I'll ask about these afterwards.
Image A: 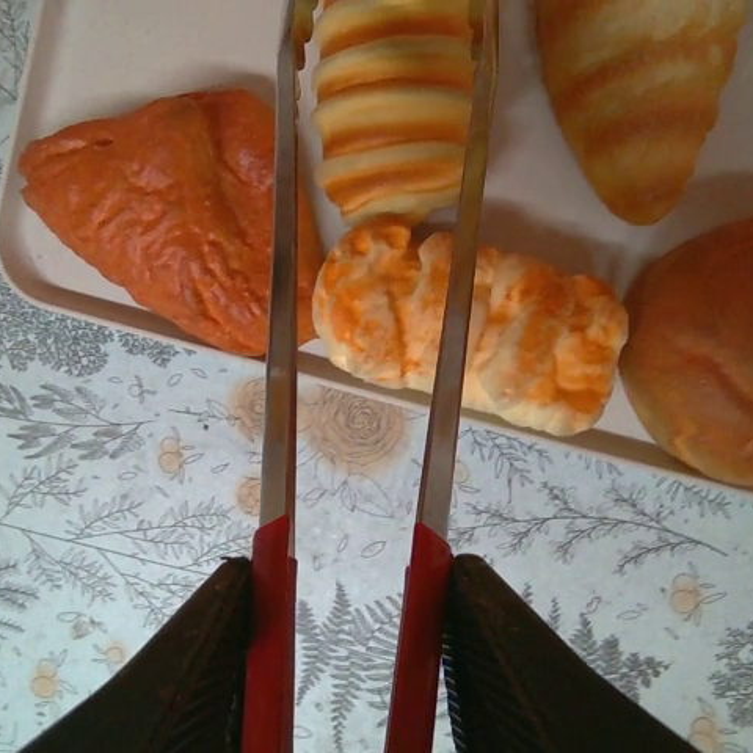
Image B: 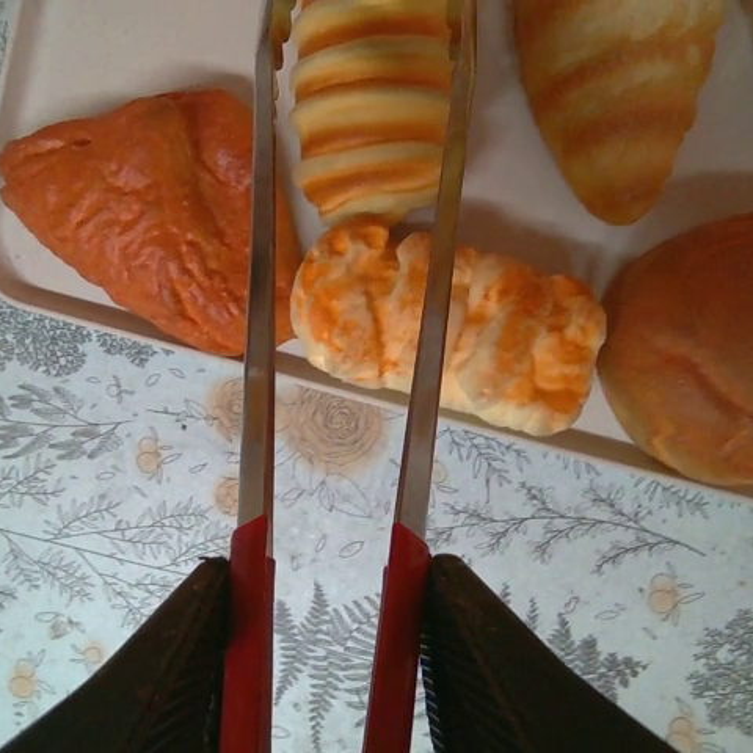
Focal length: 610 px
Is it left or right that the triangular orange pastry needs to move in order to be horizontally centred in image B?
right
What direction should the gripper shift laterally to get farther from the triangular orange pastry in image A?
right
